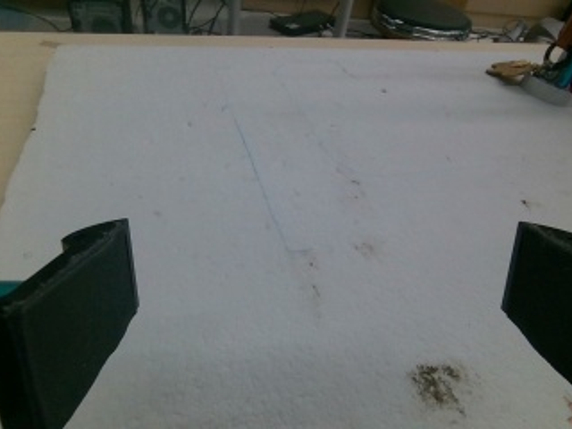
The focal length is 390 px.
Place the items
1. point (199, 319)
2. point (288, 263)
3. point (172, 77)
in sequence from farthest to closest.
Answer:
point (172, 77) > point (288, 263) > point (199, 319)

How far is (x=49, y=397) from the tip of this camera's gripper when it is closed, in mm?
74

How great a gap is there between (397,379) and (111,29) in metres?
1.437

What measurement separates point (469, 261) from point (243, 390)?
140 mm

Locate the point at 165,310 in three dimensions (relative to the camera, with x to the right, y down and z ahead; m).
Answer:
(-0.053, 0.042, 0.169)

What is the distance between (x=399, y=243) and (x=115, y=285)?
170 mm

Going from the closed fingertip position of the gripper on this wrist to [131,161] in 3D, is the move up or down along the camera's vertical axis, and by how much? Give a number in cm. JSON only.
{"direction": "up", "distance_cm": 4.0}

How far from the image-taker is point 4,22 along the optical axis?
179.0cm

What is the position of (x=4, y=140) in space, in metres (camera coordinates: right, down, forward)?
(-0.194, -0.051, 0.263)

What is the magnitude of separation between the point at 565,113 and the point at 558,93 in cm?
2.1

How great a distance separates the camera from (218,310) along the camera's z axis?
0.565ft

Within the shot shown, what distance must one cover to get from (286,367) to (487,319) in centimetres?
10.2

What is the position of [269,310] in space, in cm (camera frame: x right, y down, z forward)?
(-0.8, 4.3, 17.6)

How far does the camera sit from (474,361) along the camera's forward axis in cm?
17.0

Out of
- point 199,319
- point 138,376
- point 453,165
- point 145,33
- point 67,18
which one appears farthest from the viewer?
point 67,18

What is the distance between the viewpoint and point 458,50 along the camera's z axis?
18.21 inches

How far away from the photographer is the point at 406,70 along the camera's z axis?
394 millimetres

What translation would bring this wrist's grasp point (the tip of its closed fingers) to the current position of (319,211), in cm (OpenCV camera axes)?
(1.1, -0.9, 11.3)

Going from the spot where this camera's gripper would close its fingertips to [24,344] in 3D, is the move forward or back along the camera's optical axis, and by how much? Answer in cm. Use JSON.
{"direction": "back", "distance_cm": 6.1}

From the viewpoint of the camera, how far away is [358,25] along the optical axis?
7.256 ft

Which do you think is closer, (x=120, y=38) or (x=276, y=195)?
(x=276, y=195)

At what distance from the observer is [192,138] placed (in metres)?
0.261

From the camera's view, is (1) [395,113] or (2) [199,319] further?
(1) [395,113]

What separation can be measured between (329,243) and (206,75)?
0.660 ft

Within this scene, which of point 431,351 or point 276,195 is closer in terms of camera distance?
point 431,351

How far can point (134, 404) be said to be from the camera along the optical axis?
14.0cm

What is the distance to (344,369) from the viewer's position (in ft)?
0.527
